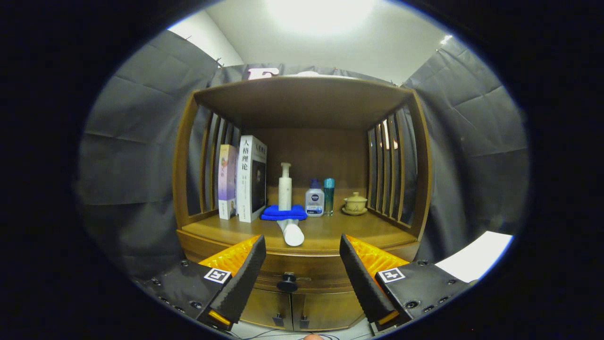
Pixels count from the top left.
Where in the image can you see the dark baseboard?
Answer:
not in the image
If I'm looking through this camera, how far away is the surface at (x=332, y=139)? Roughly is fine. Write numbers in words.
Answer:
sixty centimetres
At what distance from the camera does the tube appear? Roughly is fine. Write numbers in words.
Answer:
twenty-seven centimetres
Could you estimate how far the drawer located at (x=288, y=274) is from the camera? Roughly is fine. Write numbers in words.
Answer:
twenty-three centimetres
